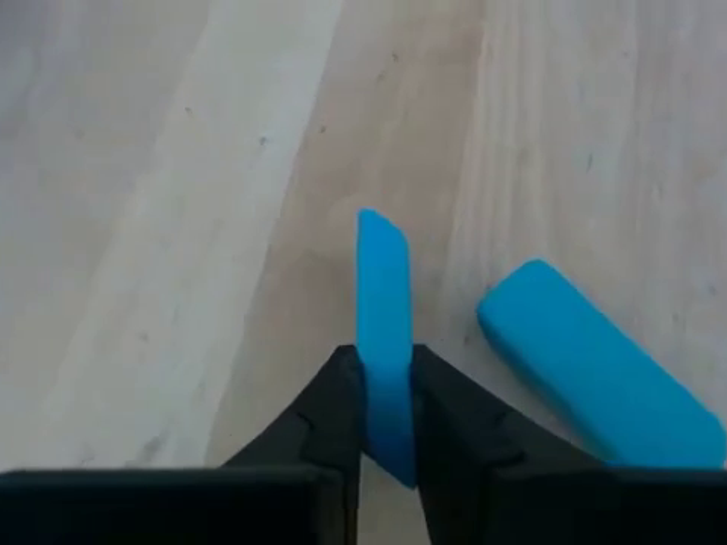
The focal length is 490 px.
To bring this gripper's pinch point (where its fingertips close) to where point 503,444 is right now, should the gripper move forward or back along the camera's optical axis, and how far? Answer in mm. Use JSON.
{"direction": "back", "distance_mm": 45}

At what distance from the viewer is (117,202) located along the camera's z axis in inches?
5.61

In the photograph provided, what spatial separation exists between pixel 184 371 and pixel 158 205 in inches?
2.02

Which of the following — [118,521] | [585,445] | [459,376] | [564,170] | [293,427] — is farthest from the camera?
[564,170]

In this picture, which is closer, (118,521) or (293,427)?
(118,521)

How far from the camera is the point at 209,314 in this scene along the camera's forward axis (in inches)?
5.04

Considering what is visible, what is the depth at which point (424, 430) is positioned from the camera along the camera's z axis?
8.2 cm

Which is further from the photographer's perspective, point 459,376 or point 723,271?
point 723,271

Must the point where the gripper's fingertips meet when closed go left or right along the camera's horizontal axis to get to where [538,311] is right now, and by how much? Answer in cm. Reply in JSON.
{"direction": "right", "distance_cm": 3.6}

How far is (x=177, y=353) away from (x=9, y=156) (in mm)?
92

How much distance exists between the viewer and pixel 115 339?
0.413 feet

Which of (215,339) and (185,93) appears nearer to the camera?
(215,339)

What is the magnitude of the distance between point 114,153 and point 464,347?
12.0cm

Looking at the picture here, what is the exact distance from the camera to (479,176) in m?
0.142

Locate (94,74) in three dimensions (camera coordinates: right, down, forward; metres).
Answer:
(-0.092, -0.068, 0.162)

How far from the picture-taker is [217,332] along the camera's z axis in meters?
0.126

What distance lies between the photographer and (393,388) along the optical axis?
0.317 ft

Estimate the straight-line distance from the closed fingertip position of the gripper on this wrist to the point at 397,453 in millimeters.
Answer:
22

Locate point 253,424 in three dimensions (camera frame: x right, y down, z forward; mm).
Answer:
(-27, 37, 117)

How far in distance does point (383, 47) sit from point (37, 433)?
0.151 meters

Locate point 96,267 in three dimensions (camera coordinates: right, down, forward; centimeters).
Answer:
(-7.6, -0.2, 13.4)

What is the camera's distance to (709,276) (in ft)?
0.422

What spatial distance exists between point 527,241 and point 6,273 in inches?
5.79

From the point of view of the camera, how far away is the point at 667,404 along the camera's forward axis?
103mm

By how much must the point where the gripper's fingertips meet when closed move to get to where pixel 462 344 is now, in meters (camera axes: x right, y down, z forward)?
(0.021, -0.002, 0.014)

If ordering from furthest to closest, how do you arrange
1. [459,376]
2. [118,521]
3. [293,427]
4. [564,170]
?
[564,170] → [459,376] → [293,427] → [118,521]

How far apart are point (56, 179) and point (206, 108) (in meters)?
0.052
